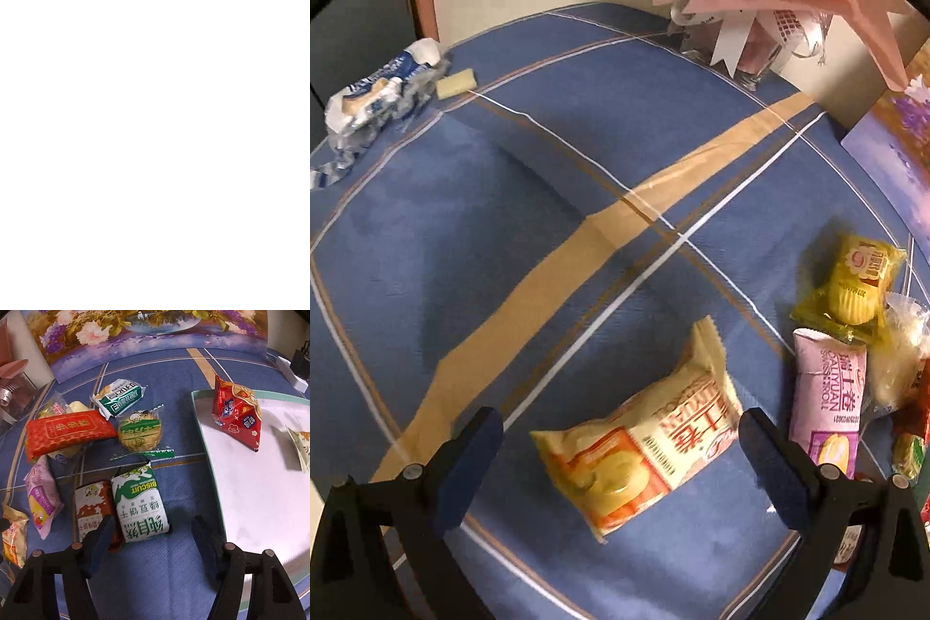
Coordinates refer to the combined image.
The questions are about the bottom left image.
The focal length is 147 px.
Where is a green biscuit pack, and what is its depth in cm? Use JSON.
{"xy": [141, 503], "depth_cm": 12.2}
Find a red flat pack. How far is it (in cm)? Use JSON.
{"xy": [68, 433], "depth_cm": 13.4}
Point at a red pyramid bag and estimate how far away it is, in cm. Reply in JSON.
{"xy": [238, 412], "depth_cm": 10.7}
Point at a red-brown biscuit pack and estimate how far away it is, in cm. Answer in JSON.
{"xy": [95, 508], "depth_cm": 12.8}
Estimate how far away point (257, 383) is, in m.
0.172
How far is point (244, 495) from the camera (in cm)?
12.7
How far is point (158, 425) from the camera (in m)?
0.149
